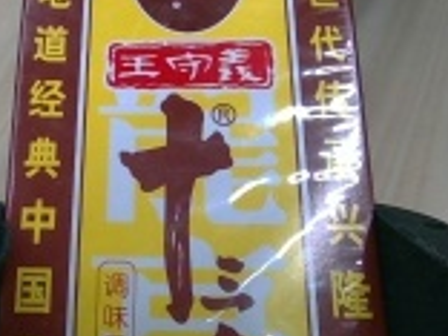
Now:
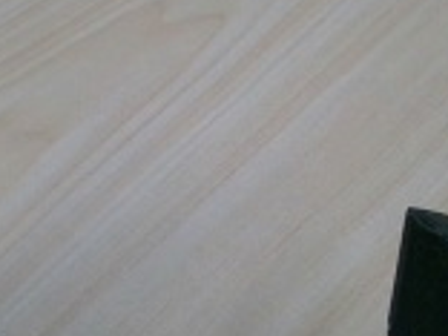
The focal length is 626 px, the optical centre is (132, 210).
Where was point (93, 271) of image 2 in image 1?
out of view
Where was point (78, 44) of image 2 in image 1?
out of view
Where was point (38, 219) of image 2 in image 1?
out of view
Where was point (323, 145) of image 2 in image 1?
hidden
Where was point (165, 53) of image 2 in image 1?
out of view
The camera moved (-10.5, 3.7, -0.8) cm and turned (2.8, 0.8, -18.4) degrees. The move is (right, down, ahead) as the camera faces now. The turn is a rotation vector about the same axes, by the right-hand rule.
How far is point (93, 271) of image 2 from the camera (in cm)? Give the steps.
Same point in image 1: out of view, so can't triangulate
Depth by eye ≈ 16.9 cm
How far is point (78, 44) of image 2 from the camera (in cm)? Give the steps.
Same point in image 1: out of view, so can't triangulate
Depth by eye ≈ 21.8 cm
